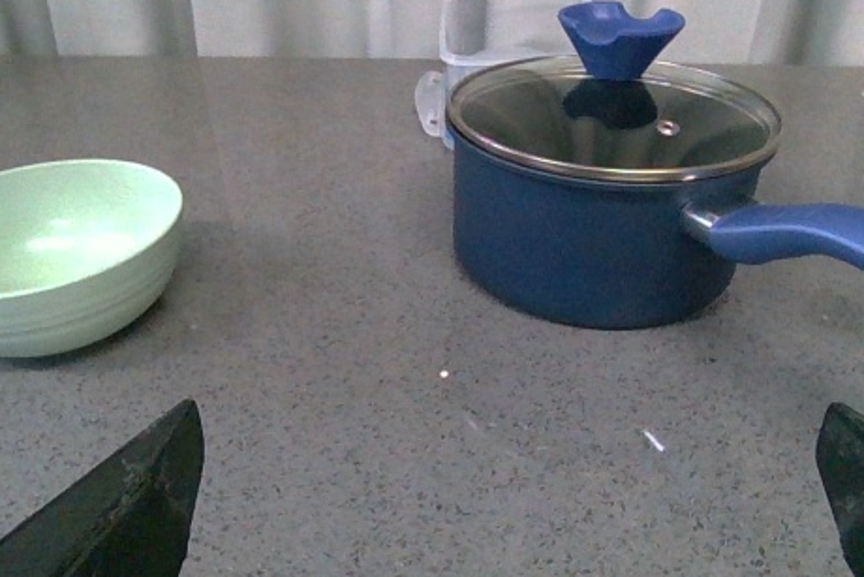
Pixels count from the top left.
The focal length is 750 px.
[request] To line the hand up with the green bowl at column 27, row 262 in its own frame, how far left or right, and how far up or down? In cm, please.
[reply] It's 23.0 cm to the left and 13.7 cm down in the gripper's frame.
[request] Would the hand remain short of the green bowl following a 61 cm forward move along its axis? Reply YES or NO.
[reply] NO
